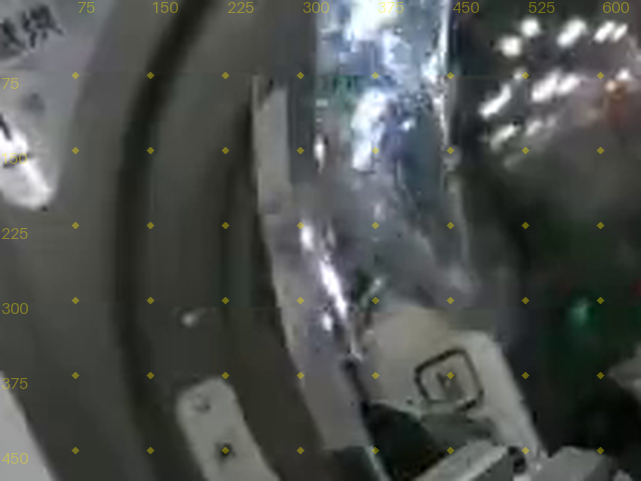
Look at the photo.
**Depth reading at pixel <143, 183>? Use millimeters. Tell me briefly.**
The depth is 553 mm.

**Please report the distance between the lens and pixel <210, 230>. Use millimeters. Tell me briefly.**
573 mm from the camera.

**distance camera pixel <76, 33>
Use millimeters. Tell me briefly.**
Approximately 541 mm.

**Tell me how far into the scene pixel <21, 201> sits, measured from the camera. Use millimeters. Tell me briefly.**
525 mm, roughly.

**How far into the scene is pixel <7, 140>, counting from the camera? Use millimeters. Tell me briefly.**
524 mm or so.

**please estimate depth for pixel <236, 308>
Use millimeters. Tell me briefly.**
Its depth is about 574 mm.

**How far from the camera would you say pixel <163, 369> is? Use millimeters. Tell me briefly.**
It's 556 mm away.

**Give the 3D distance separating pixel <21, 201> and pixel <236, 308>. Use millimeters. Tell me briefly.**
Somewhere around 142 mm.

